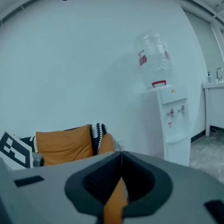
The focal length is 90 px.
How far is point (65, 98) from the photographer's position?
781 mm

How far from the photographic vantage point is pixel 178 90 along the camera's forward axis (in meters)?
0.502

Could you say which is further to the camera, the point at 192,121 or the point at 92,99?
the point at 192,121

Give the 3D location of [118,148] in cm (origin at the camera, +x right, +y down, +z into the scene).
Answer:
(6.1, 37.4, 87.2)

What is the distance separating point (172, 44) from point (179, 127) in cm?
98.6

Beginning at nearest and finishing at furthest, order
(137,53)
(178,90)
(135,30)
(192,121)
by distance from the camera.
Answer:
(178,90) < (137,53) < (135,30) < (192,121)

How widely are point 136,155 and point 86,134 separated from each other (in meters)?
0.629

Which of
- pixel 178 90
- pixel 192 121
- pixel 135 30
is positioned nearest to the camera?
pixel 178 90

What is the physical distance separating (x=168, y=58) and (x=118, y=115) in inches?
25.46

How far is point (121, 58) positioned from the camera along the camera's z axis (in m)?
0.747

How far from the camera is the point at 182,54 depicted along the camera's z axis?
29.96 inches

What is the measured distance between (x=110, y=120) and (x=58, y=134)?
466 mm

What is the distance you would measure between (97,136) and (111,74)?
56.7 centimetres

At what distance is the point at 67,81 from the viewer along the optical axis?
0.762 metres

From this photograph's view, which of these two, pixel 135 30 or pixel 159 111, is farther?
pixel 135 30

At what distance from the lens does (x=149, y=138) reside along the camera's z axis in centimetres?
80.4

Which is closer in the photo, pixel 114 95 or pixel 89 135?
pixel 89 135

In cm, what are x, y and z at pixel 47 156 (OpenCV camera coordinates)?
(-52.7, 35.8, 59.9)

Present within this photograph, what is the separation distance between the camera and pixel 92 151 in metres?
0.667

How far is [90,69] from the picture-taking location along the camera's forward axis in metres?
0.755

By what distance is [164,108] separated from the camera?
515 mm

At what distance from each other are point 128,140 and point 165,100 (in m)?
0.546

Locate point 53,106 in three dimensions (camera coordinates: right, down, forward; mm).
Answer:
(-561, -50, 784)
